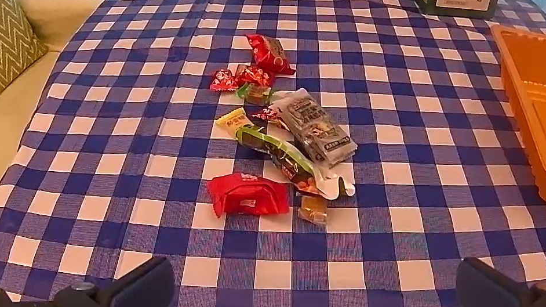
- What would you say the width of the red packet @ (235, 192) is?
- roughly 0.033 m
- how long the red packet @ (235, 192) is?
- roughly 0.065 m
